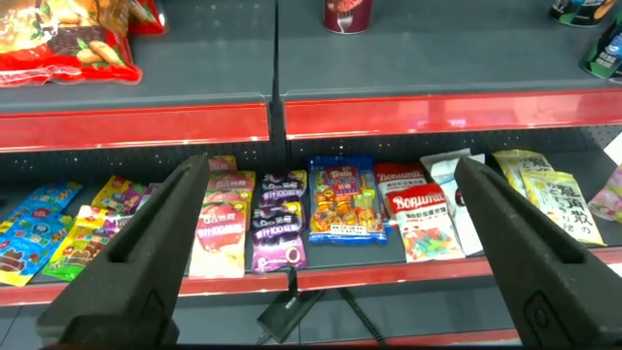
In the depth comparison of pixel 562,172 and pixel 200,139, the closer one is pixel 200,139.
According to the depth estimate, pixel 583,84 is 0.323 m from the camera.
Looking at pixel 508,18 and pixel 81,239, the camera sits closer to pixel 508,18.
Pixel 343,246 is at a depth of 0.627 m.
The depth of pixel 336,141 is 0.733 m.
